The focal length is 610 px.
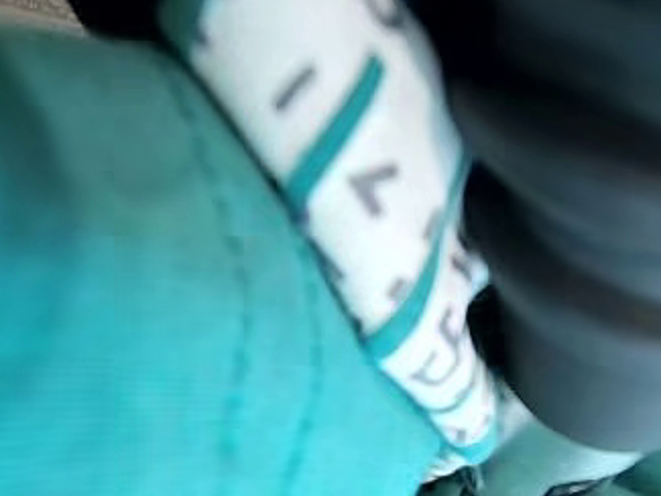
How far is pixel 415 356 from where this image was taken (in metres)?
0.070

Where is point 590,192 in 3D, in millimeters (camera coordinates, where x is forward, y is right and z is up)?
(62, 26, 6)

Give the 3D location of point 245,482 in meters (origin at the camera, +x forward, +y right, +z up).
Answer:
(0.060, -0.009, -0.024)

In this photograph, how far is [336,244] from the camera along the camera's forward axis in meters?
0.062

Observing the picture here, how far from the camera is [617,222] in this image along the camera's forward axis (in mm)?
63

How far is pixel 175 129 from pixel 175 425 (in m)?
0.026

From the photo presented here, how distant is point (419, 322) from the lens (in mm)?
68

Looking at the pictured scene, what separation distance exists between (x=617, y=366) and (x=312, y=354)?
0.040m

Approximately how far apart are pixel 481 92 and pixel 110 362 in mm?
45

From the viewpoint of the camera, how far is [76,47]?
56mm

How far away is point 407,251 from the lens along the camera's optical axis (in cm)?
6.5

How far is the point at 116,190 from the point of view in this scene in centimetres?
5.2

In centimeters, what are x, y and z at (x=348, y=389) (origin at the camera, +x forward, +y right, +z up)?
(6.7, 0.2, -1.6)

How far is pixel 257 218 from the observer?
0.059 metres

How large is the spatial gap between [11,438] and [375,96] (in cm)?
4.2

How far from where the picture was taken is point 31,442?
4.9 cm
